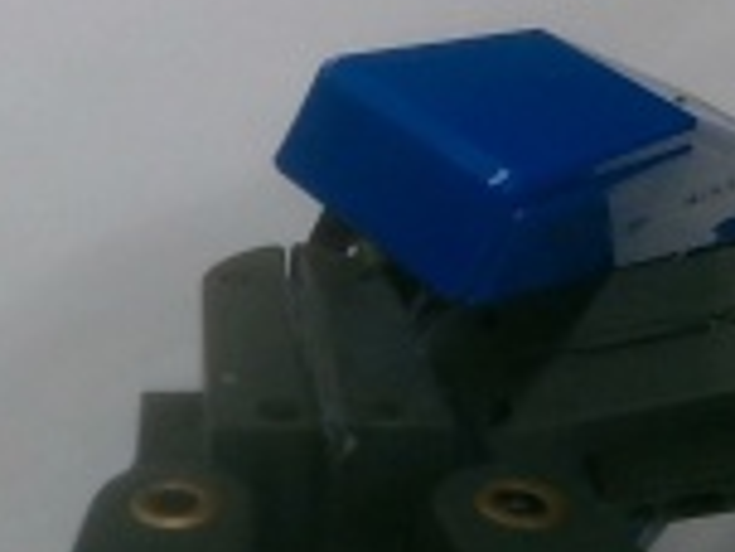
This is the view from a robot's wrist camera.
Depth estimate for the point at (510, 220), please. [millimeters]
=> 102
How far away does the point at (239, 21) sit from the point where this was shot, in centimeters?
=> 24.3
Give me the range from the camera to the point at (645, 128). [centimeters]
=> 11.8
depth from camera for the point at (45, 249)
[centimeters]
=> 18.6
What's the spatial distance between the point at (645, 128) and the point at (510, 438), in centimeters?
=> 4.1
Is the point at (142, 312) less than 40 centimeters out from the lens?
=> Yes.
